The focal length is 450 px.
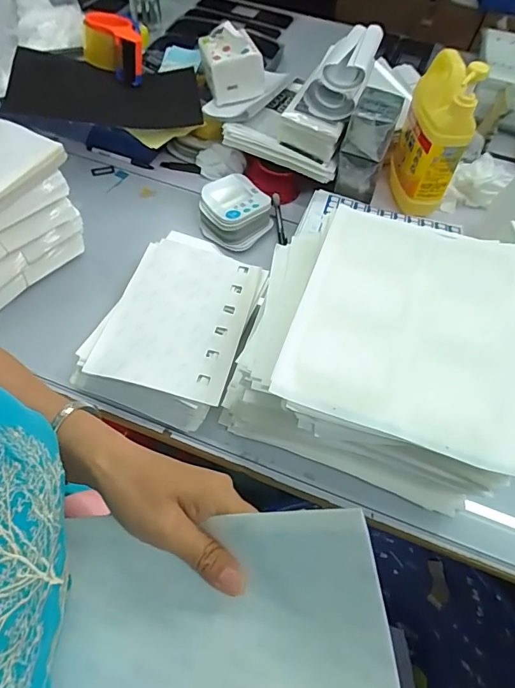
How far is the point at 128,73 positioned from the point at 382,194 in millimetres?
482

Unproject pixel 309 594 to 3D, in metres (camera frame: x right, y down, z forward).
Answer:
(0.030, 0.143, 0.258)

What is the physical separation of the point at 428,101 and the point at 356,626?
684 millimetres

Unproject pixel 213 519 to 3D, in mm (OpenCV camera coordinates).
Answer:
(-27, 108, 277)

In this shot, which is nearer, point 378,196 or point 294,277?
point 294,277

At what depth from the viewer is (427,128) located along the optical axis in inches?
27.02

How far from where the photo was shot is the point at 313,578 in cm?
25.6

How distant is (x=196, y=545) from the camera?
10.62 inches

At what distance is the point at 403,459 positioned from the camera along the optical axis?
0.46 meters

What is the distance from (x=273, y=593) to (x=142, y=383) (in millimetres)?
314

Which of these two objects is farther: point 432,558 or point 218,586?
point 432,558

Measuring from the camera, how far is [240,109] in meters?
0.71

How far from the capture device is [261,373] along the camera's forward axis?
461 mm

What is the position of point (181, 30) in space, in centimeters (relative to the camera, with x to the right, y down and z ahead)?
(-14.0, -58.0, 83.7)

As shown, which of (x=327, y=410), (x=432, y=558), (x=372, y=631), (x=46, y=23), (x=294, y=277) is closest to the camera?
(x=372, y=631)

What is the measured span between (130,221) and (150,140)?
128 millimetres

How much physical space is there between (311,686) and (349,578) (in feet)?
0.22

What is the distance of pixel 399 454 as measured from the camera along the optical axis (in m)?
0.45

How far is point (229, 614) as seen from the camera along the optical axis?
27.3cm

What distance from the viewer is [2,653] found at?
203 millimetres

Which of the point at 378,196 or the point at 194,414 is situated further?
the point at 378,196

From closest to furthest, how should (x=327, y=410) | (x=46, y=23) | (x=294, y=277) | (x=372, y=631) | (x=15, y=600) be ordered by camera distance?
(x=15, y=600), (x=372, y=631), (x=327, y=410), (x=294, y=277), (x=46, y=23)

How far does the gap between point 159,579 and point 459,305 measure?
0.37 meters
